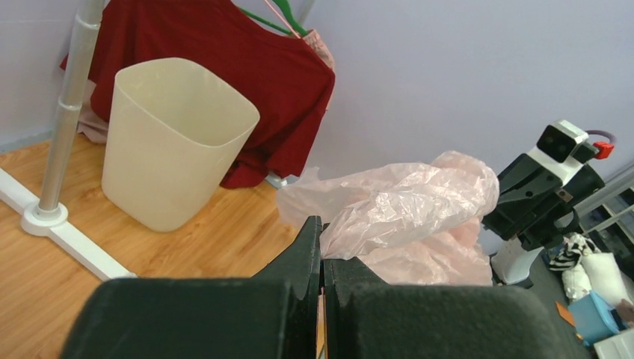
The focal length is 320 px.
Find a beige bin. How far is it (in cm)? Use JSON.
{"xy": [183, 120], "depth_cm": 69.6}
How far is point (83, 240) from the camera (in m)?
0.54
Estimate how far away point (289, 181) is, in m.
0.97
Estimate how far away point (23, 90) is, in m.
0.57
